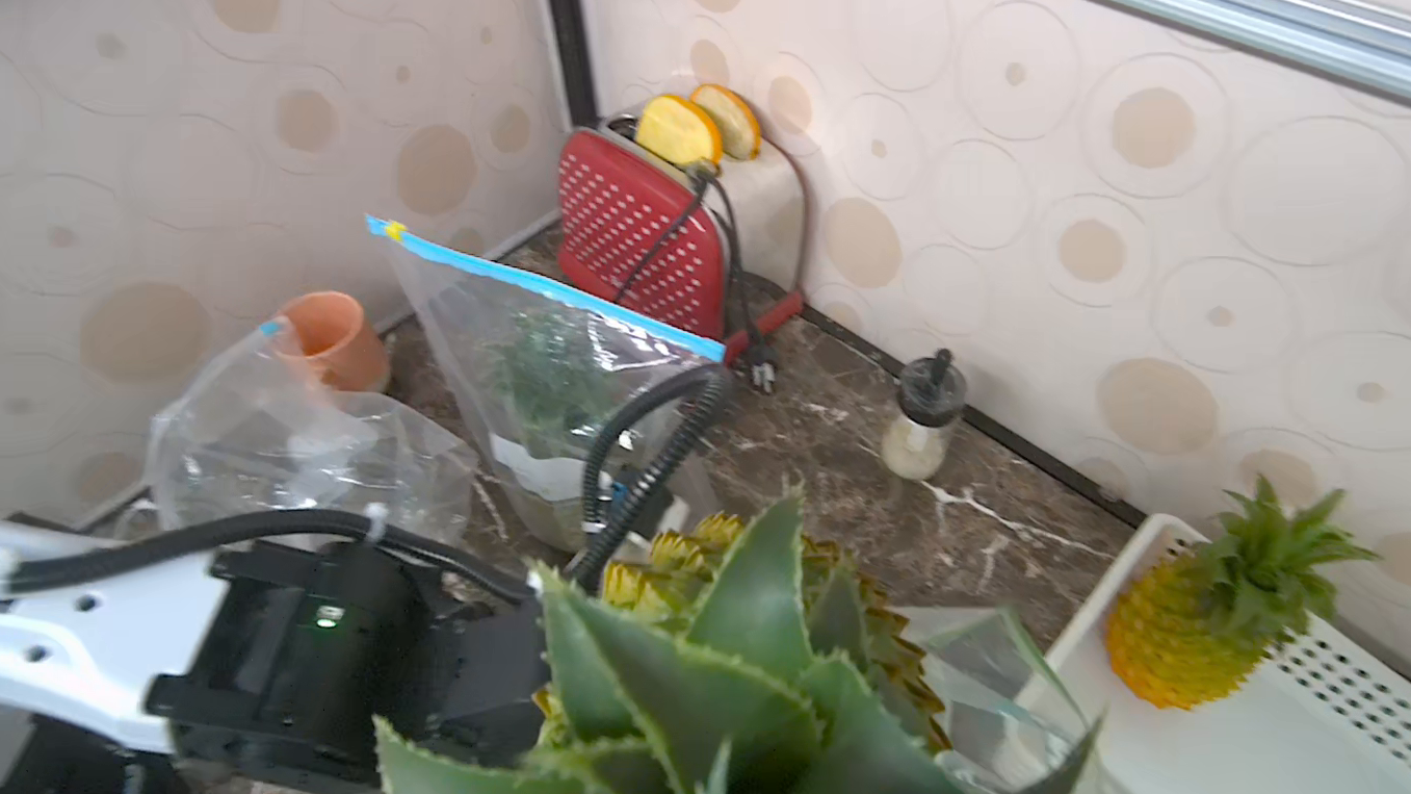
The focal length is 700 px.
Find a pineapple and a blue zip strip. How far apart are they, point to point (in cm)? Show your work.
Pineapple: pixel (1206, 615), depth ≈ 50.4 cm
Blue zip strip: pixel (465, 259), depth ≈ 46.4 cm
Offset across the image ≈ 56.8 cm
Depth offset = 50.4 − 46.4 = 4.0 cm
Total distance = √(offset across the image² + depth offset²) = √(56.8² + 4.0²) = 56.9 cm
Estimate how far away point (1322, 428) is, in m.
0.571
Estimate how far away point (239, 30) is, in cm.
63.1
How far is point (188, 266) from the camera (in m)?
0.689
